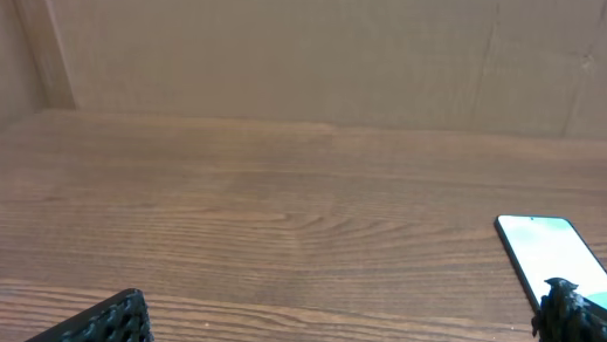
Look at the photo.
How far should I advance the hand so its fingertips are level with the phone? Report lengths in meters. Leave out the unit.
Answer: 0.218
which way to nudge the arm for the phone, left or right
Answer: right
